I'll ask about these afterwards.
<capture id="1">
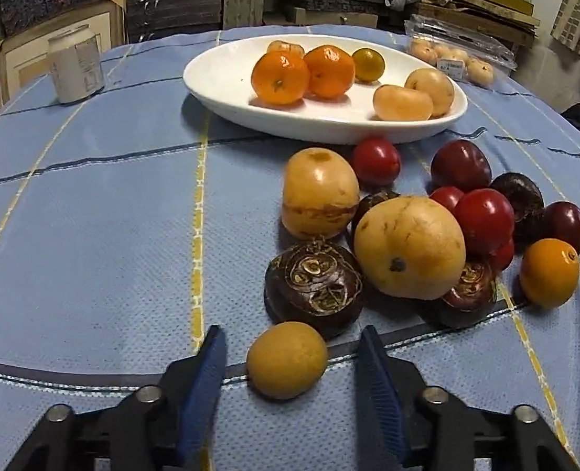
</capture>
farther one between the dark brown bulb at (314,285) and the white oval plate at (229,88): the white oval plate
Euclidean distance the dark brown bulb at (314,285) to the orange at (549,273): 119 mm
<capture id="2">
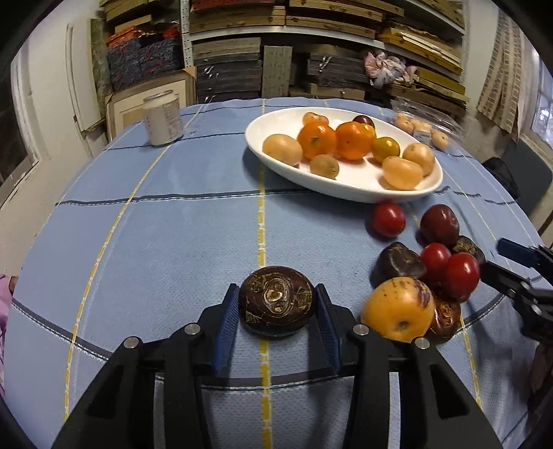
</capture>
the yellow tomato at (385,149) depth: 220 mm
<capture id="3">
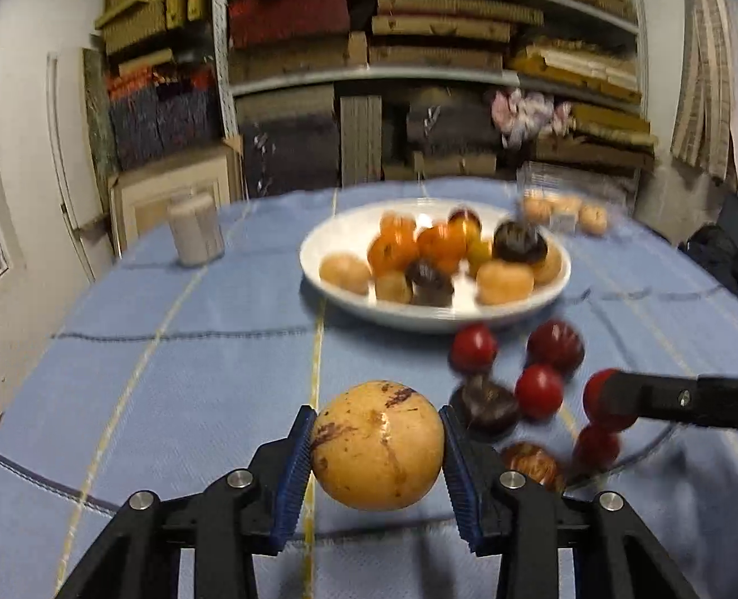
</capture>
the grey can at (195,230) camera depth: 376 mm
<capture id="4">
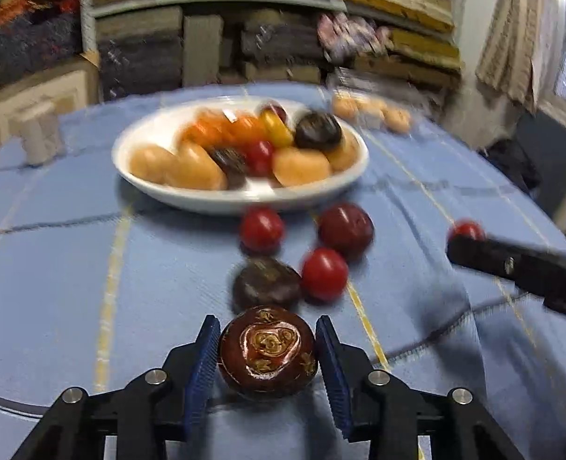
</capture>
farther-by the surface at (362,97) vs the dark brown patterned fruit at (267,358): 355 mm
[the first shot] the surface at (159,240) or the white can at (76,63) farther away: the white can at (76,63)
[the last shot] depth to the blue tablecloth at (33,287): 150 mm
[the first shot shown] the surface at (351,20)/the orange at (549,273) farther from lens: the surface at (351,20)
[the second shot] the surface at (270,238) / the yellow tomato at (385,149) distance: 182 mm
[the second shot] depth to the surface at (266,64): 949 mm
